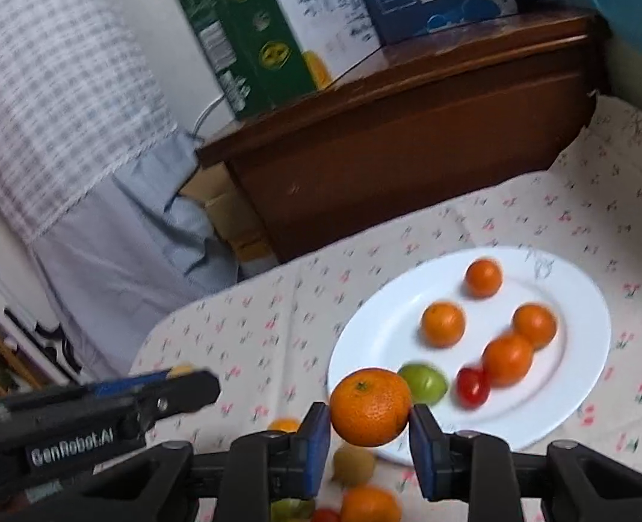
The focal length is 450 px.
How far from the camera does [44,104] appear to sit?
23.44 inches

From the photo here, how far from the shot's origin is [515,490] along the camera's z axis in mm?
66

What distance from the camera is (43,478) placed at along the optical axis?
114 millimetres

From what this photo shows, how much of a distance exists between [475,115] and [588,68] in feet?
0.458

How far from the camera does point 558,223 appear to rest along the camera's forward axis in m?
0.375

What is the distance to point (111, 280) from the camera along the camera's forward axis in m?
0.722

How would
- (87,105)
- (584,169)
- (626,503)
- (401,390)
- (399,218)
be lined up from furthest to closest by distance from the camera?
(87,105)
(399,218)
(584,169)
(401,390)
(626,503)

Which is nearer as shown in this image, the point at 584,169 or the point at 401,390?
the point at 401,390

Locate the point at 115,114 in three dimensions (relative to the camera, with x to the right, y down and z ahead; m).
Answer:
(-0.348, -0.250, 0.671)

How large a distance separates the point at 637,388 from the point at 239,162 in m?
0.480

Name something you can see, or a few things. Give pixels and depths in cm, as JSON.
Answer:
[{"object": "cherry tomato", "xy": [327, 521], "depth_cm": 22.2}, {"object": "orange tangerine", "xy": [370, 407], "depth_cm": 13.6}, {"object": "curtain", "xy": [43, 85], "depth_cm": 58.6}]

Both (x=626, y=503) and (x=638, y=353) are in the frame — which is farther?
(x=638, y=353)

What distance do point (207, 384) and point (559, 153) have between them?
1.440ft

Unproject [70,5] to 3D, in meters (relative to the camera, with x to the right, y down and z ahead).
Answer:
(-0.441, -0.450, 0.595)

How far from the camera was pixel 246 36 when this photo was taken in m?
0.440

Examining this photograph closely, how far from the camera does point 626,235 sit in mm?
317

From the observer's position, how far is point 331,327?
1.307ft

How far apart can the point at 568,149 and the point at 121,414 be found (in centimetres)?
46.6
